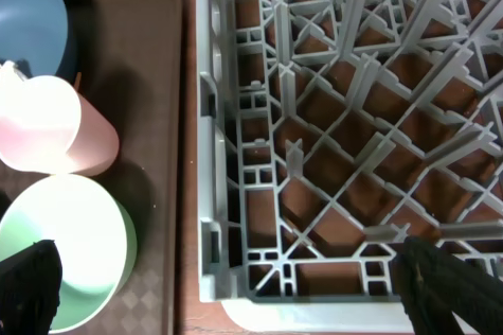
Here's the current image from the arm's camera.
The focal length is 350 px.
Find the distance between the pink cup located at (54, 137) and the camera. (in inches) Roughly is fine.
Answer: 12 inches
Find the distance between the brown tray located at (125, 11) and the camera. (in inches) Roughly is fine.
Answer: 15 inches
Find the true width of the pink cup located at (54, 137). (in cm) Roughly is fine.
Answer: 9 centimetres
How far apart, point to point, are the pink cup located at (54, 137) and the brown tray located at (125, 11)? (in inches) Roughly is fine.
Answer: 7 inches
